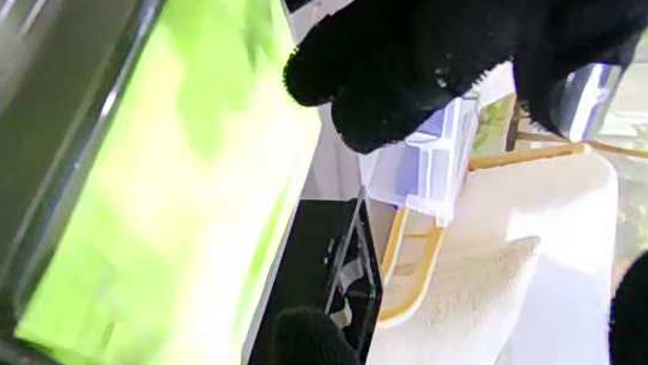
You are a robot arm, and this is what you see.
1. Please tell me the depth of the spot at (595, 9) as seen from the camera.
13.0 centimeters
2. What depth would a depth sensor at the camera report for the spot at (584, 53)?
13.4 centimeters
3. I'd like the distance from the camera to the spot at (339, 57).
19.0 centimeters
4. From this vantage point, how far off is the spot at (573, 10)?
13.1 centimeters
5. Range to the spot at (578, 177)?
67.7 centimeters
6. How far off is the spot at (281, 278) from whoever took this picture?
32.2 centimeters
